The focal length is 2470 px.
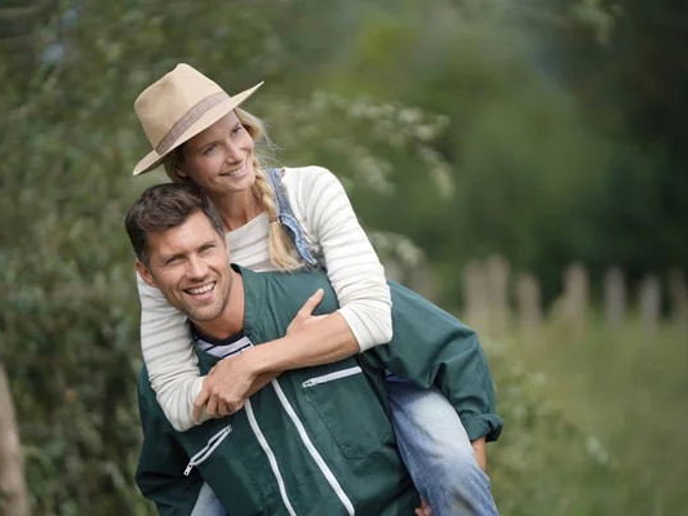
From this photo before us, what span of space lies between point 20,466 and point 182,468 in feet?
9.84

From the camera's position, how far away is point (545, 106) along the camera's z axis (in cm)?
3328

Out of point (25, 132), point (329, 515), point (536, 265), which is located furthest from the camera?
point (536, 265)

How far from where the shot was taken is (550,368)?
19220 mm

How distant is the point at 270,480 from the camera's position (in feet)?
18.6

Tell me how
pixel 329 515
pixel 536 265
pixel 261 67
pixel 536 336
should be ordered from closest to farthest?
1. pixel 329 515
2. pixel 261 67
3. pixel 536 336
4. pixel 536 265

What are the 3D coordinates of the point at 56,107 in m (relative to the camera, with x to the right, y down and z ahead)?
(-1.00, -0.52, 8.57)

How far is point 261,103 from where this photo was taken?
10.5 metres

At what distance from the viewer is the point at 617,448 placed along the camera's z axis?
1497 centimetres

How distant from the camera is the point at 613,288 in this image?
2818 cm

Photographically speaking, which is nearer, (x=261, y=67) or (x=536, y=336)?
(x=261, y=67)

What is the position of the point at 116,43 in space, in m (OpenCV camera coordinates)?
(-0.83, -0.79, 9.06)

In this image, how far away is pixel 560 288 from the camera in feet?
105

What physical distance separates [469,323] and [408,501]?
586 inches

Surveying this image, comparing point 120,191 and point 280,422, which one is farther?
point 120,191

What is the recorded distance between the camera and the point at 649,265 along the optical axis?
2986 centimetres

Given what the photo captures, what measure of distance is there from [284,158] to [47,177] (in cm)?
233

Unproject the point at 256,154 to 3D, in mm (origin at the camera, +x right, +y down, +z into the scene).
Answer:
(-227, -268, 6384)

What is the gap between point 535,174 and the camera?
33.6 metres

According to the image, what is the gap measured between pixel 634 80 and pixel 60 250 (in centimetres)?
1793

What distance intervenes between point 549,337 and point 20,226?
13656mm

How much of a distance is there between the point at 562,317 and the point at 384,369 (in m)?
18.8
